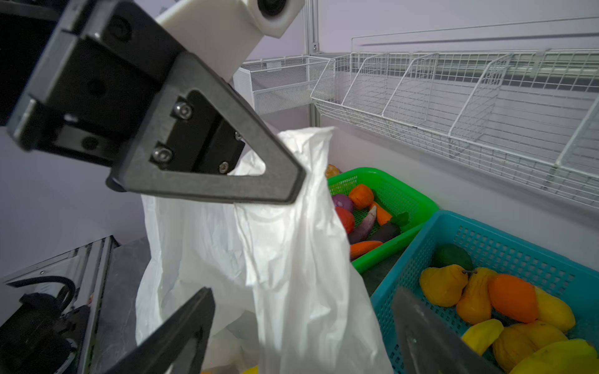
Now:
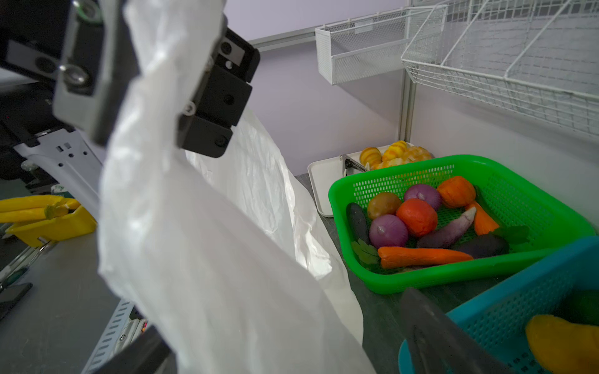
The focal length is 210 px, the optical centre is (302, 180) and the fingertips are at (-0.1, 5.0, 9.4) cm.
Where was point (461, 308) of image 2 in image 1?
[383, 282]
